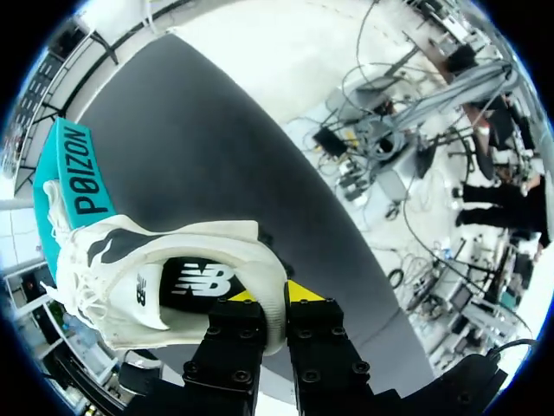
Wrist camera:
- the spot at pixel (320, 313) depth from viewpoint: 7.7 cm
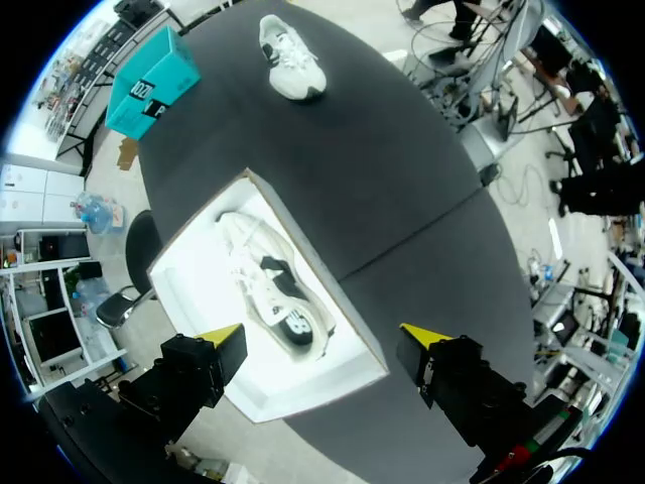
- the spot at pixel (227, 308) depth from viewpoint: 38.9 cm
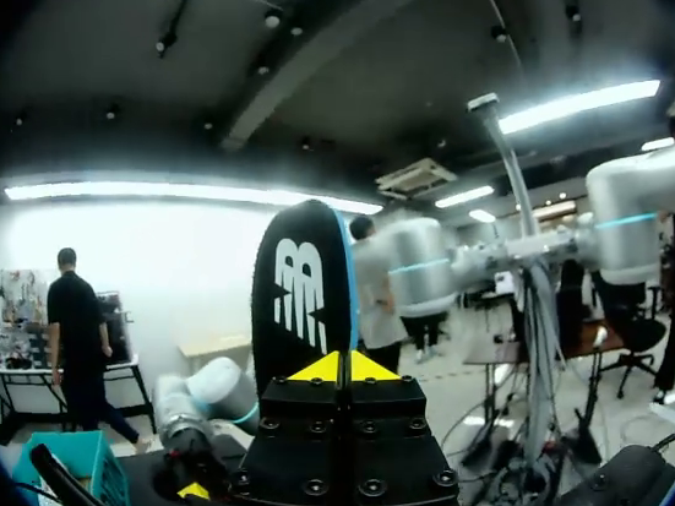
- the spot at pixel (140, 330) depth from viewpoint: 208.3 cm
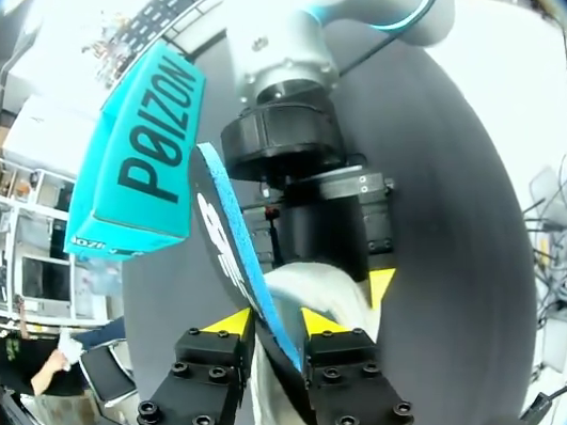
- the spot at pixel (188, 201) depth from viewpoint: 33.1 cm
